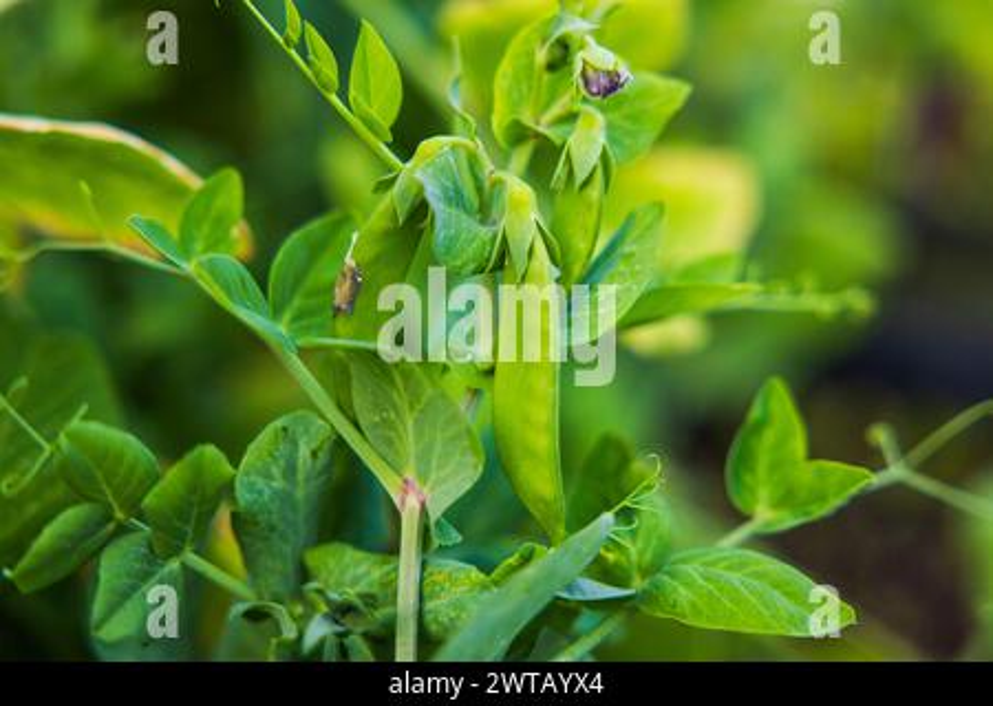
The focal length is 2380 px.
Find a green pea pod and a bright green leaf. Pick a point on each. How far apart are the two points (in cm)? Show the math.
Green pea pod: pixel (530, 400), depth ≈ 50.0 cm
Bright green leaf: pixel (738, 594), depth ≈ 52.4 cm
Difference in the image plane ≈ 6.3 cm
Depth difference = 52.4 - 50.0 = 2.4 cm
Straight-line distance = sqrt(difference in the image plane^2 + depth difference^2) = sqrt(6.3^2 + 2.4^2) = 6.7 cm
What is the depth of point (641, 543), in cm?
54.0
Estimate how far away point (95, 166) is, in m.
0.626
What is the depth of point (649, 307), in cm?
56.1
